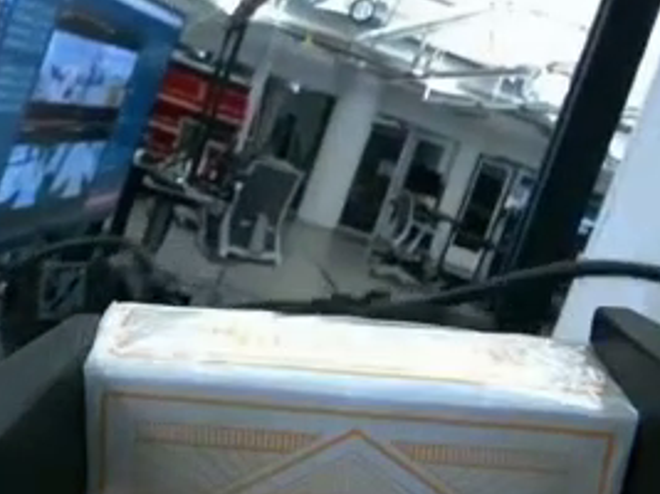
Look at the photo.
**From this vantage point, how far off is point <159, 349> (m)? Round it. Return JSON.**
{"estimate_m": 0.1}

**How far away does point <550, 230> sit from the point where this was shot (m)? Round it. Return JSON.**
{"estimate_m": 0.6}

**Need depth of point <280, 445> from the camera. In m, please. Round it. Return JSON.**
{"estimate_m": 0.1}

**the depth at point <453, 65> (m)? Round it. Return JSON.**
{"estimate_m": 5.2}

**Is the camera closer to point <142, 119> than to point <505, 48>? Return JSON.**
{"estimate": true}

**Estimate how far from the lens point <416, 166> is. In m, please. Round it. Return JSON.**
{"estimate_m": 5.3}

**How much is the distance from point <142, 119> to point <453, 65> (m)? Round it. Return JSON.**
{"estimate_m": 4.0}

